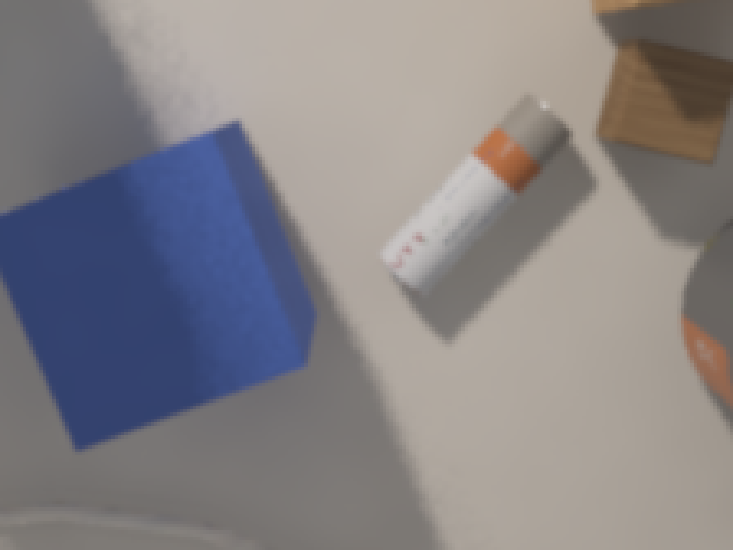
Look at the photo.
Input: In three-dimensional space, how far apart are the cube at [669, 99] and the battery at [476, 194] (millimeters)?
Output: 46 mm.
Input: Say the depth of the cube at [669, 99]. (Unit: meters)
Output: 0.26 m.
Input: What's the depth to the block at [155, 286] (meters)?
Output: 0.24 m.
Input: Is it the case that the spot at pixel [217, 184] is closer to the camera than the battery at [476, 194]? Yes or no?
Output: Yes.
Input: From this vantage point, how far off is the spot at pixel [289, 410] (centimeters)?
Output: 29 cm.
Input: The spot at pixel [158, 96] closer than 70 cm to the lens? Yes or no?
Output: Yes.
